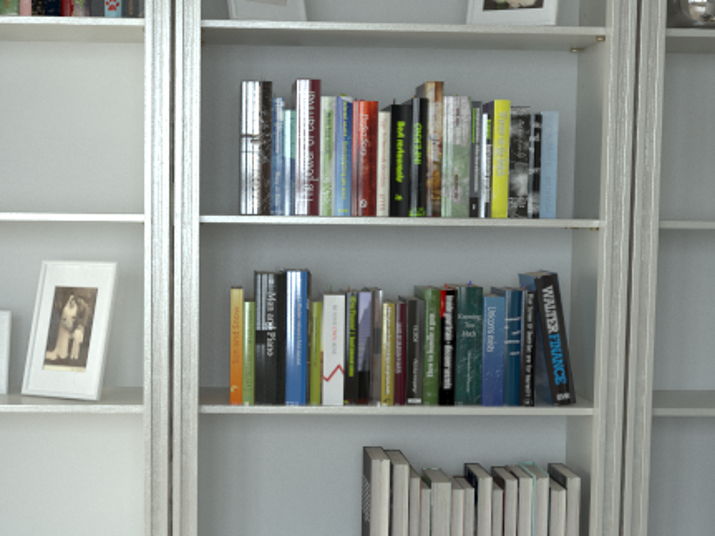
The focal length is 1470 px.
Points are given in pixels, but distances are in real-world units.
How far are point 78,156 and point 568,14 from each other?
3.91 feet

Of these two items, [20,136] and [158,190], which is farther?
[20,136]

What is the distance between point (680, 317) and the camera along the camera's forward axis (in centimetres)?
357

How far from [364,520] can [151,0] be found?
1.23 meters

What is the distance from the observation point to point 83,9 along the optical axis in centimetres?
308

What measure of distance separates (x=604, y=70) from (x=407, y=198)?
1.63 ft

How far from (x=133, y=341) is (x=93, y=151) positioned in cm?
45

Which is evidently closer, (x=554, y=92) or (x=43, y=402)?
(x=43, y=402)

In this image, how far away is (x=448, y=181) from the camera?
320 centimetres

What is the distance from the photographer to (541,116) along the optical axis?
322cm

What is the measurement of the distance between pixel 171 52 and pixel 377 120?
0.46 metres

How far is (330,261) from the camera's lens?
3.48m

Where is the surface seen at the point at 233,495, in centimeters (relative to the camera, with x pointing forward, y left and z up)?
(348, 30, -54)

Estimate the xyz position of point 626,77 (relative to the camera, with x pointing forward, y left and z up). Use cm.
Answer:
(315, -56, 40)

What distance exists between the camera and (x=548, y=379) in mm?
3243

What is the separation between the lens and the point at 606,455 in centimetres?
318

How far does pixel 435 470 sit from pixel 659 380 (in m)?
0.61

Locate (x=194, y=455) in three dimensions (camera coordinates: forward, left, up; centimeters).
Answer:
(309, 34, -40)

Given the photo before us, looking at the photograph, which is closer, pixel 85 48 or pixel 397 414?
pixel 397 414

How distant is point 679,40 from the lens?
328 centimetres

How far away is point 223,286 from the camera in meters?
3.46
